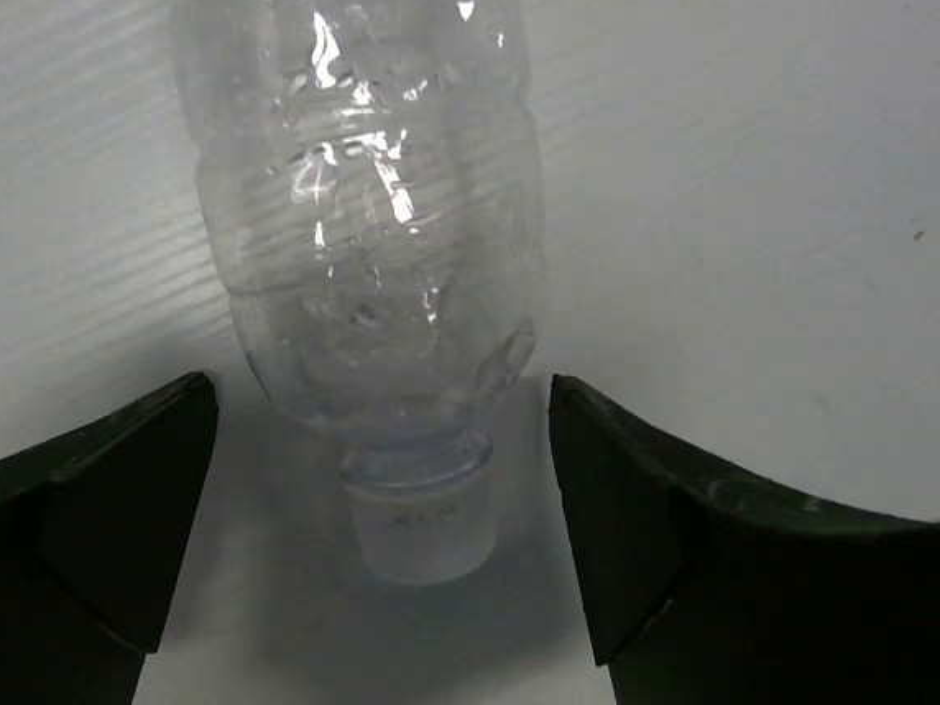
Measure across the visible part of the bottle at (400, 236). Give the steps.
True span: about 7.7 cm
Endpoints: (215, 260), (541, 218)
Span in the image = sqrt((541 - 215)^2 + (260 - 218)^2) = 329 px
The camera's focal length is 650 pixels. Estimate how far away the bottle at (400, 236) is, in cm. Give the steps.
Distance = focal length * true span / span in the image = 650 * 7.7 / 329 = 15.2 cm
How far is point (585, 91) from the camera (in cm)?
15.7
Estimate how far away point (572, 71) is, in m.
0.157
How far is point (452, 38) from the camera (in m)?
0.149
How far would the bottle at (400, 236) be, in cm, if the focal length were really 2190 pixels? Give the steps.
Distance = focal length * true span / span in the image = 2190 * 7.7 / 329 = 51.3 cm
